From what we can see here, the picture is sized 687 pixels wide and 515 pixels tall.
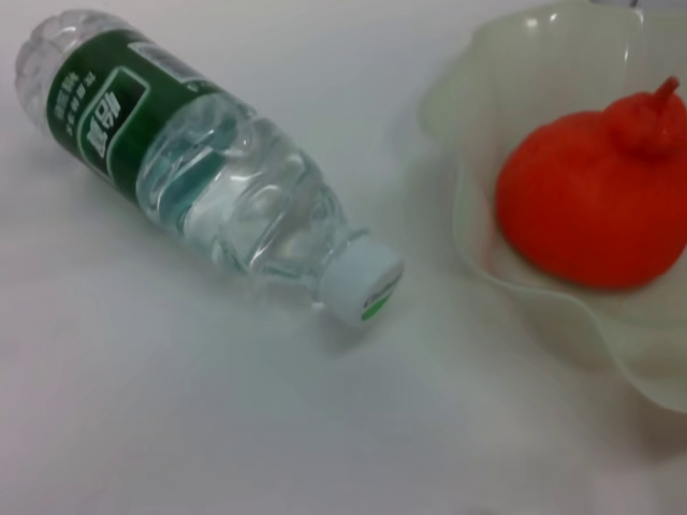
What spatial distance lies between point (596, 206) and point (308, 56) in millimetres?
184

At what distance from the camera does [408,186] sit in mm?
305

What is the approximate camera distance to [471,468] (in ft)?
0.746

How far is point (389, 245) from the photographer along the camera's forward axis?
283mm

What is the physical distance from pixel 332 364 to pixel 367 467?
0.040 m

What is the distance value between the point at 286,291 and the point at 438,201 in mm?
87

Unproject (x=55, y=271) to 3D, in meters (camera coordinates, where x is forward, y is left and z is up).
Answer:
(0.258, 0.116, -0.005)

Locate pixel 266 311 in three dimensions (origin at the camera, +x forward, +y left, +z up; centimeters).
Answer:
(25.7, 3.3, -2.1)

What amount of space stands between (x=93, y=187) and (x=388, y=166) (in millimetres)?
133

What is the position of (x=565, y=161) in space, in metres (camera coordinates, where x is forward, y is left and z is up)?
(0.253, -0.083, 0.038)

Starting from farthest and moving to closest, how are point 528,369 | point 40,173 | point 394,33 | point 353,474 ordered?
point 394,33 > point 40,173 > point 528,369 > point 353,474

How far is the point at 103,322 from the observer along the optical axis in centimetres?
24.7

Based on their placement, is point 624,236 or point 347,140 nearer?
point 624,236

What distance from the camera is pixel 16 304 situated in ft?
0.813

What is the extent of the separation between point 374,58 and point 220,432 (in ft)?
0.741

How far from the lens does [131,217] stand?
0.278 meters

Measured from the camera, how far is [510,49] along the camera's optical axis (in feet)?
0.962

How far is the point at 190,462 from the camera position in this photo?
0.718 feet

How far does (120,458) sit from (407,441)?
9.7 cm

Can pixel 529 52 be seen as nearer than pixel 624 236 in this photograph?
No

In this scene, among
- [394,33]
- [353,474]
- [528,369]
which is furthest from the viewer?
[394,33]

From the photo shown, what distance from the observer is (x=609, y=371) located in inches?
10.06
